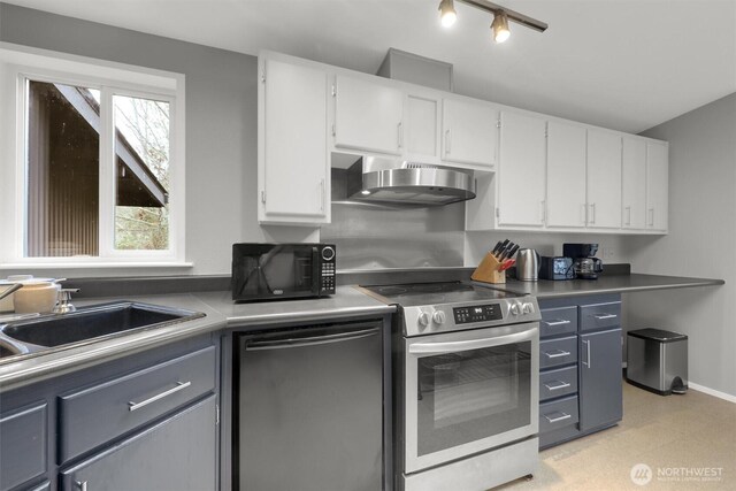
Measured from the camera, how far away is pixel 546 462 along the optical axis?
5.91 ft

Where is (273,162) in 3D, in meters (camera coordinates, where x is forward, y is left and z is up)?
(1.68, 0.49, 0.43)

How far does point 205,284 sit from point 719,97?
4039mm

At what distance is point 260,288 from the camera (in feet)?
4.95

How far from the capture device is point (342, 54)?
1.95m

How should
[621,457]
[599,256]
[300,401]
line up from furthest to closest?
[599,256]
[621,457]
[300,401]

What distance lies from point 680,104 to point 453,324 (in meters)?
2.92

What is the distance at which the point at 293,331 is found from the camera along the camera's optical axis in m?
1.30

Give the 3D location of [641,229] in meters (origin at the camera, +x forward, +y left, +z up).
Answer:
(2.81, -2.36, 0.14)

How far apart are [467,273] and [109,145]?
2.37 m

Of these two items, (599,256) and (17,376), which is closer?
(17,376)

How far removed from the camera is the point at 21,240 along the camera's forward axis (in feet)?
5.14

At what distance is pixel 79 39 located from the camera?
159cm

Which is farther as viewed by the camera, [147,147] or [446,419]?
[147,147]

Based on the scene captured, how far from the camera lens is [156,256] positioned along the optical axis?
1801 mm

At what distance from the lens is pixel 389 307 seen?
4.82 feet

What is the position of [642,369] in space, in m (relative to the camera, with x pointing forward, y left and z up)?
(2.76, -2.33, -1.06)

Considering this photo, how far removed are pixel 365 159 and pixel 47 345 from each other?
60.7 inches

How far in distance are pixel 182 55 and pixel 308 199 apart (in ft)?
3.49

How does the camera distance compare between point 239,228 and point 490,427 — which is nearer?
point 490,427

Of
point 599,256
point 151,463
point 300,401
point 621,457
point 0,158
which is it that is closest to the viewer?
point 151,463

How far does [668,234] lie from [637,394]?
4.77 feet

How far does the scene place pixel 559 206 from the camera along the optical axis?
2.42 metres
